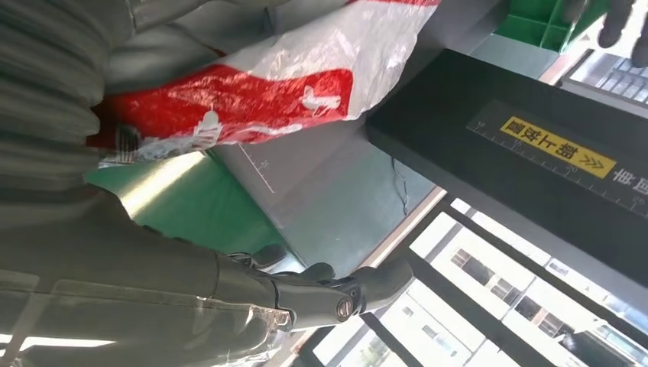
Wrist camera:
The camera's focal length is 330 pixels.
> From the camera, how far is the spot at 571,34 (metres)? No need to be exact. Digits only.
0.38
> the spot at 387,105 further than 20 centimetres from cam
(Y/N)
Y
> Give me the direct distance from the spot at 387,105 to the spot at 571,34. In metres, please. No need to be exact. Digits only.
0.23
